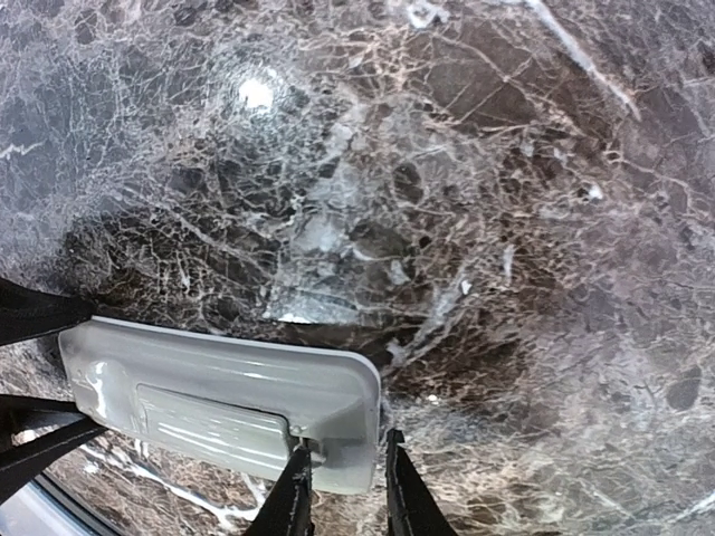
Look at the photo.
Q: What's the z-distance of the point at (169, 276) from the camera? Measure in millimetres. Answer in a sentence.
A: The estimated depth of the point at (169, 276) from the camera is 124 millimetres.
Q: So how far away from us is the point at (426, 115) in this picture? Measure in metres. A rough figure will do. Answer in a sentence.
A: The distance between the lens and the point at (426, 115) is 0.09 metres.
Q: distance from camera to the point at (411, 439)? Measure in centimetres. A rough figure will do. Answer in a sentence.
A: In camera coordinates, the point at (411, 439) has a depth of 12 centimetres.
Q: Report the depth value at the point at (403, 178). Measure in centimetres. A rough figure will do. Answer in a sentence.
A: The point at (403, 178) has a depth from the camera of 10 centimetres.
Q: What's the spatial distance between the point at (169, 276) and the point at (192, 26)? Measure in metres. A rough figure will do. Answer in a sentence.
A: The actual distance between the point at (169, 276) and the point at (192, 26) is close to 0.09 metres.
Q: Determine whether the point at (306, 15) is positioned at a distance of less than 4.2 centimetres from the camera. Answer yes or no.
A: no
